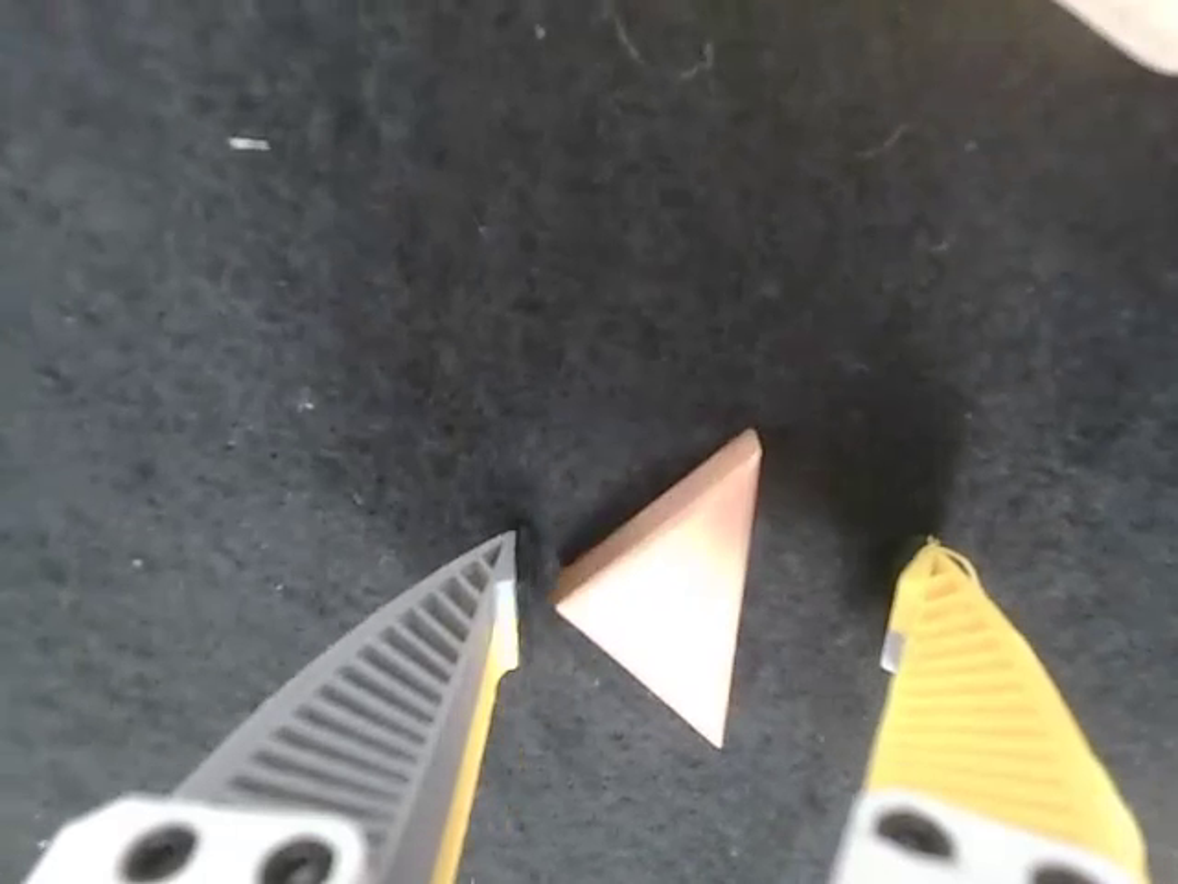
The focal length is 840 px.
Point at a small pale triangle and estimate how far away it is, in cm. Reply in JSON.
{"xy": [667, 593], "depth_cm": 12.2}
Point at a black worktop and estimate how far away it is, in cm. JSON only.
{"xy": [278, 277], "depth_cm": 10.8}
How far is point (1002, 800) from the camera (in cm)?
8.0
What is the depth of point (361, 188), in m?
0.103
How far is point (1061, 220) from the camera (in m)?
0.098
